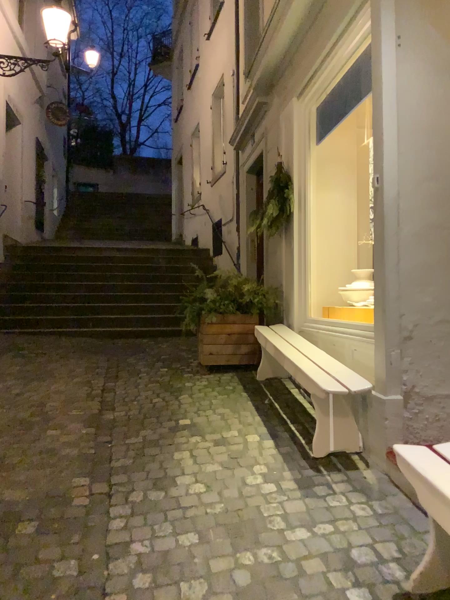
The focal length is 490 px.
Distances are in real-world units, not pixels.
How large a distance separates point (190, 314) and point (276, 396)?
132 centimetres

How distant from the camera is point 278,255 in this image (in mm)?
4602

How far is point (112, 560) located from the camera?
1.91m

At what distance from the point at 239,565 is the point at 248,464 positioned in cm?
84

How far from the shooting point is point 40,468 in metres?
2.67

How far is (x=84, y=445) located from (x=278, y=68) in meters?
3.53

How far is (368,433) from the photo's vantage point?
266 cm

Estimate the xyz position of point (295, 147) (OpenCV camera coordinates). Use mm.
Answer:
(617, -1263, 4266)

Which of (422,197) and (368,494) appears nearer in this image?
(368,494)

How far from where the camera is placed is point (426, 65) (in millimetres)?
2660

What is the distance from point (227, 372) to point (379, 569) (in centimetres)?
278

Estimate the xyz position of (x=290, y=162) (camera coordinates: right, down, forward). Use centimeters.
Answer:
(59, -116, 433)

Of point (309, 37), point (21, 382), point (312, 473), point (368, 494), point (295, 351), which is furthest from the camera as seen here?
point (21, 382)

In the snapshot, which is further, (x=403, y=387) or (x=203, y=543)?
(x=403, y=387)

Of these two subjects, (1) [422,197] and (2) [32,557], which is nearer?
(2) [32,557]

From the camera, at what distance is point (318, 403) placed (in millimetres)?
2760

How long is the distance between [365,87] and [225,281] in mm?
2097

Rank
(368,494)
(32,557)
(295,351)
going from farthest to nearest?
(295,351) → (368,494) → (32,557)

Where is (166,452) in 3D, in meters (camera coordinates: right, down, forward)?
(-0.34, 0.93, 2.87)

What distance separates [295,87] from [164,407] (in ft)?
9.35

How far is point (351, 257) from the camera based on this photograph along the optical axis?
434 centimetres

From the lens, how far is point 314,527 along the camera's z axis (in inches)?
81.0

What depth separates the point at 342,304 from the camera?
425cm
